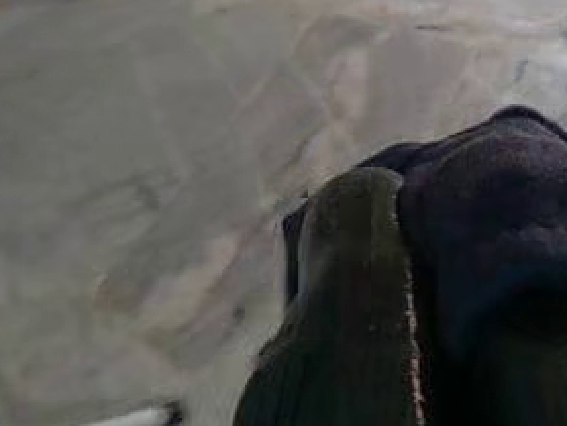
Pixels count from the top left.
Relative to the camera, the surface at (234, 232) is deeper than the surface at (485, 195) by 101 cm.
From the lens, the surface at (393, 315) is about 6 cm away.
For the surface at (369, 246) versus the surface at (65, 273), the deeper object is the surface at (65, 273).
Between the surface at (61, 391) and the surface at (254, 165), the more distant from the lens is the surface at (254, 165).
Taking depth into account, the surface at (393, 315) and the surface at (369, 246) are 1 cm apart.
